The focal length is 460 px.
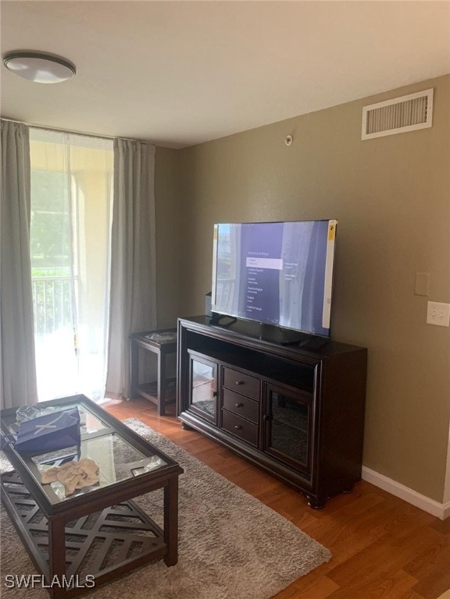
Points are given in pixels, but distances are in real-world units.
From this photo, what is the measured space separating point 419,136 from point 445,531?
1.98m

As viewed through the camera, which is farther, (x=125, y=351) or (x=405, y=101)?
(x=125, y=351)

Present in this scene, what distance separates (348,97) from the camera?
2654mm

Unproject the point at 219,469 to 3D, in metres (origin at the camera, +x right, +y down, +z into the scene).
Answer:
(-0.03, 1.05, 2.86)

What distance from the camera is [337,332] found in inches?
113

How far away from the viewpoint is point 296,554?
2070 mm

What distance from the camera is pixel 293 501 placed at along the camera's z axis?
2.52 meters

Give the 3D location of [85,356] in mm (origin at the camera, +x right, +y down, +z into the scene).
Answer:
(-1175, 477, 3918)

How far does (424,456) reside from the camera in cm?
246

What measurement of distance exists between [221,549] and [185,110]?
2.54 metres

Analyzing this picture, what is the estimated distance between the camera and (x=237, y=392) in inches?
117

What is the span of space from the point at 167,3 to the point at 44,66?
0.85m

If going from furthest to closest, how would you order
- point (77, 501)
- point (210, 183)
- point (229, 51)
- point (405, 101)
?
1. point (210, 183)
2. point (405, 101)
3. point (229, 51)
4. point (77, 501)

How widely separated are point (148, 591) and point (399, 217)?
2.14 metres

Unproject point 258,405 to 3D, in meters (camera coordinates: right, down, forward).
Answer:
(0.20, 0.64, 2.81)

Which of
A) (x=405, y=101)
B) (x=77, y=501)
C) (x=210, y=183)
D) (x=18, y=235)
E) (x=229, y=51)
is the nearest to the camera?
(x=77, y=501)

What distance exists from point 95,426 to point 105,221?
198cm

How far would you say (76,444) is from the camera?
2.26 m

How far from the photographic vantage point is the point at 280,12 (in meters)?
1.69

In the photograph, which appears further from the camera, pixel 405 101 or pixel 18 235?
pixel 18 235

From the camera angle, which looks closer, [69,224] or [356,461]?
[356,461]

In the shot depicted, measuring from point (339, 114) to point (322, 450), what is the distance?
1.95 metres

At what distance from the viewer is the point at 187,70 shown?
2.30 m
